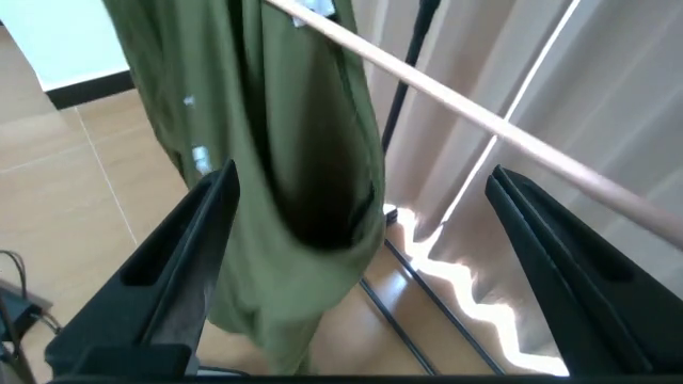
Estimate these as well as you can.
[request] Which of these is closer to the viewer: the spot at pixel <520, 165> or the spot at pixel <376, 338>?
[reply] spot at pixel <520, 165>
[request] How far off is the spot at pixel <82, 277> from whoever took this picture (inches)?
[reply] 40.8
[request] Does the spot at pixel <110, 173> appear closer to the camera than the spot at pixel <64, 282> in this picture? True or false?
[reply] false
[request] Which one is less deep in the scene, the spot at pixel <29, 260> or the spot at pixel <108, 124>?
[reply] spot at pixel <29, 260>
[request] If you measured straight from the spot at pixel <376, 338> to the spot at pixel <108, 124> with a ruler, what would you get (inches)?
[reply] 52.5
